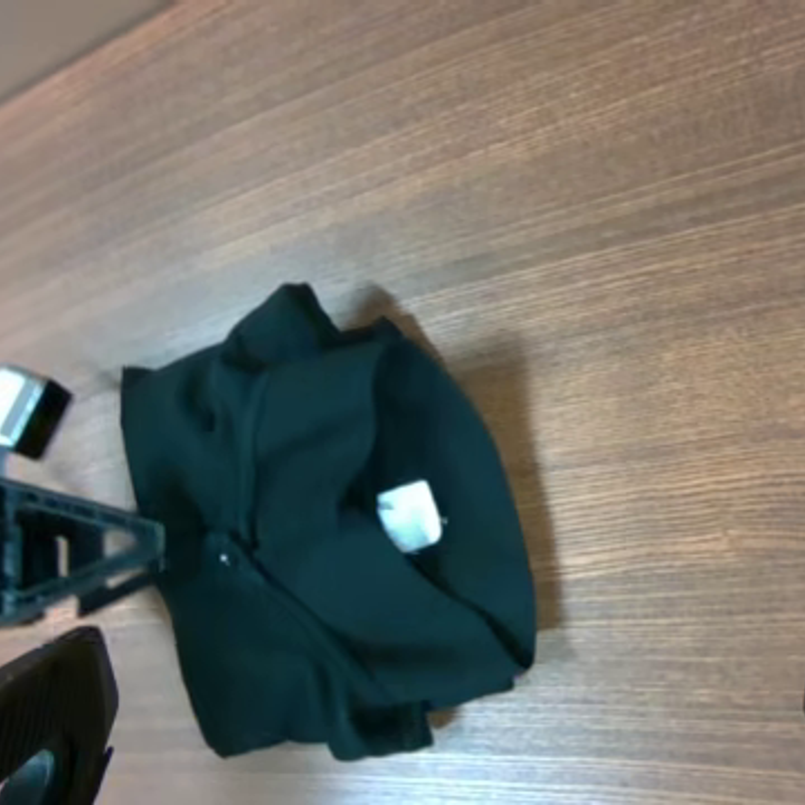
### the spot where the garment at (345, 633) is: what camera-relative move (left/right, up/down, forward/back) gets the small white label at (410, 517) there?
1.2 inches to the left; 2.1 inches down; 0.3 inches back.

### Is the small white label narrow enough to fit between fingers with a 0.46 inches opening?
No.

